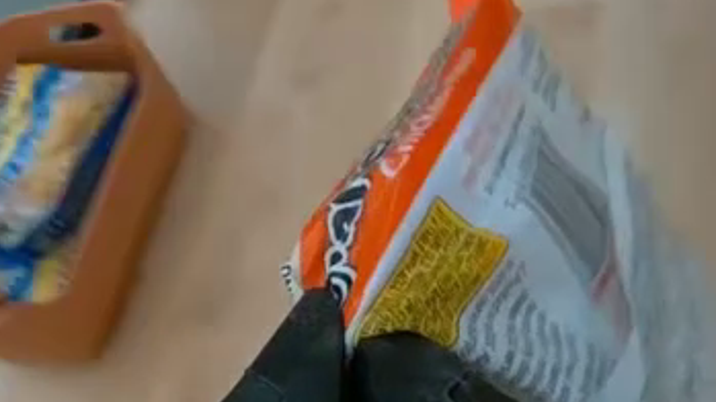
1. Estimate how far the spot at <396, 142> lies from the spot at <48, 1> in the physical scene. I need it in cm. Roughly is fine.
253cm
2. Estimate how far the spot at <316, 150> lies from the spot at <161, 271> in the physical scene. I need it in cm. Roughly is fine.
11cm
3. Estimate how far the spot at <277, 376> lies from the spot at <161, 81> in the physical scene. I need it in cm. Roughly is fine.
33cm
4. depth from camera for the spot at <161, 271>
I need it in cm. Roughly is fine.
36cm
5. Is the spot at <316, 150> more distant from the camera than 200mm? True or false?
true
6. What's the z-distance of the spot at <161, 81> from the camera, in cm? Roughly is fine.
37cm
